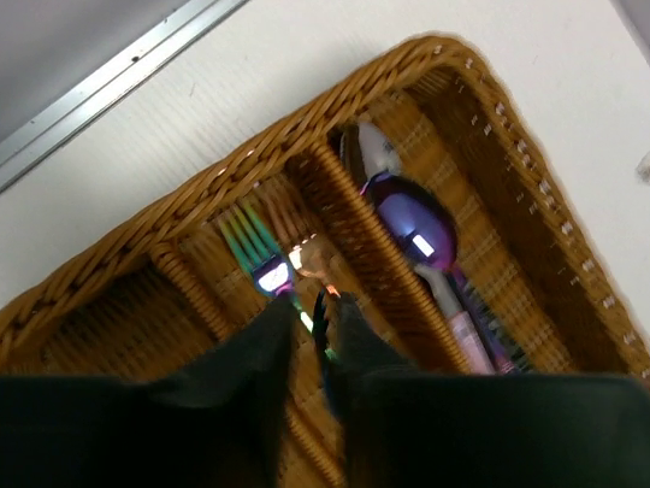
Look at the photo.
<question>Guess how far the blue fork @ (x=253, y=246) is from the lens.</question>
<answer>26.6cm</answer>
<question>How far to the left or right of where the gripper is pointing is the blue fork @ (x=253, y=246)?</question>
<answer>Left: 3.9cm</answer>
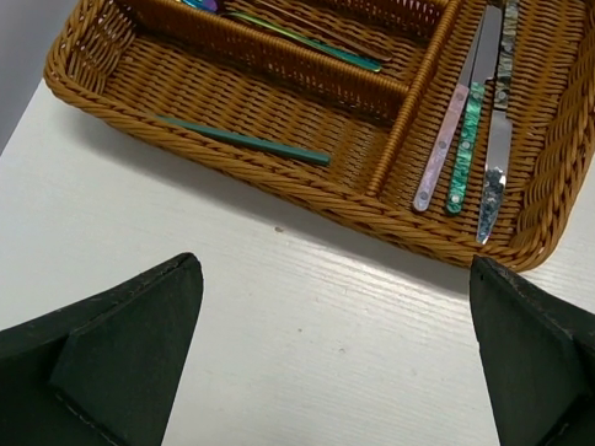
<question>Guess how far the teal chopstick @ (x=306, y=156) is from the lens.</question>
<answer>38.4cm</answer>
<question>How far to the left or right of where the gripper is pointing is the tray @ (x=134, y=55)?</question>
<answer>Left: 18.6cm</answer>
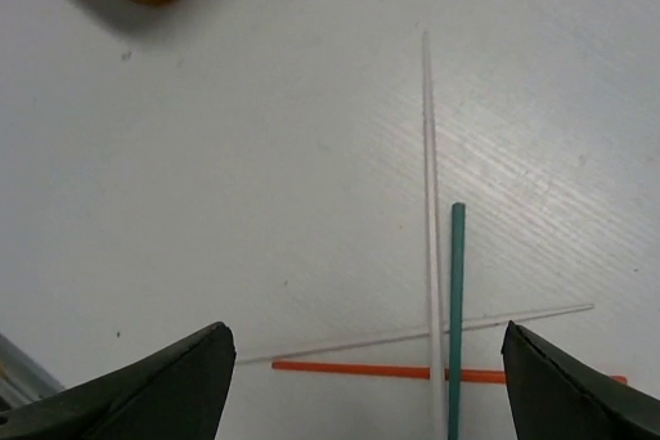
<question>Guess how far the teal chopstick @ (x=458, y=210) is from the lens.</question>
<answer>26.5cm</answer>
<question>How far to the left or right of where the gripper is pointing is the orange chopstick @ (x=470, y=375)?</question>
<answer>Right: 4.9cm</answer>
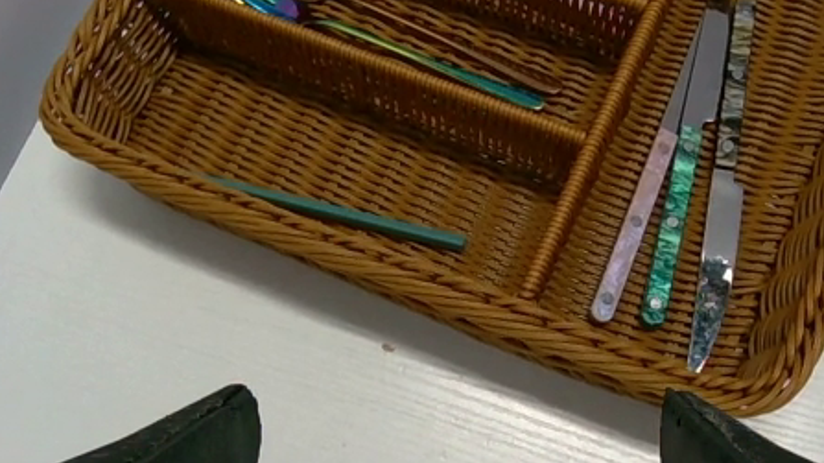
<question>Guess how far the tray @ (x=174, y=85) is from the lens.</question>
<answer>41.9cm</answer>
<question>How far to the left or right of where the gripper is pointing is the tray @ (x=174, y=85)?</question>
<answer>Left: 17.6cm</answer>
